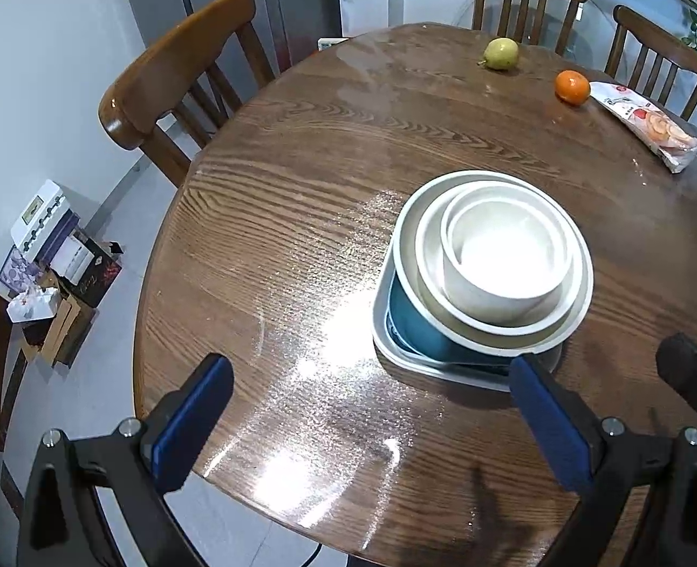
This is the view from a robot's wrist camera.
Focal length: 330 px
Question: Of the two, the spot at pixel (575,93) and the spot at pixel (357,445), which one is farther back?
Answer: The spot at pixel (575,93).

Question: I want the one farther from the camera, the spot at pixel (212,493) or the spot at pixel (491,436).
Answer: The spot at pixel (212,493).

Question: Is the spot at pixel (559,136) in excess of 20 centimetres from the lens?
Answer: Yes.

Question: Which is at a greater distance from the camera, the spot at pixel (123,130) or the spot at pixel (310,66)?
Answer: The spot at pixel (310,66).

